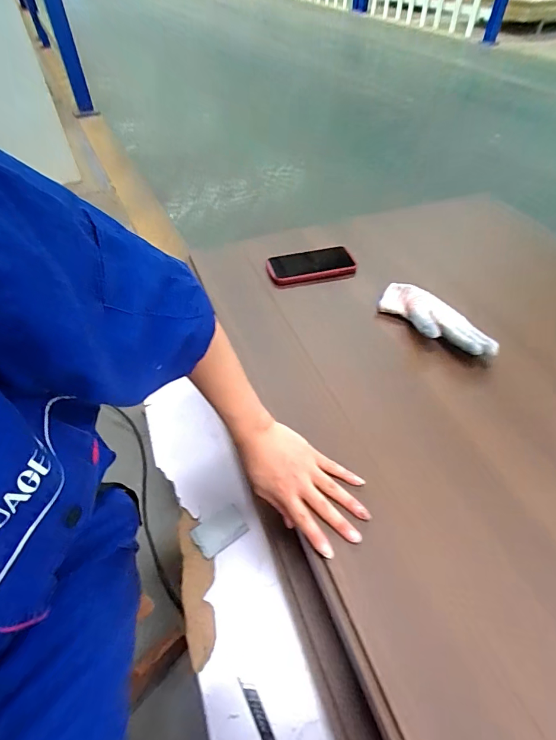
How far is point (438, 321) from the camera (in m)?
0.60
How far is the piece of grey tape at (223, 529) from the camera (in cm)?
66.1
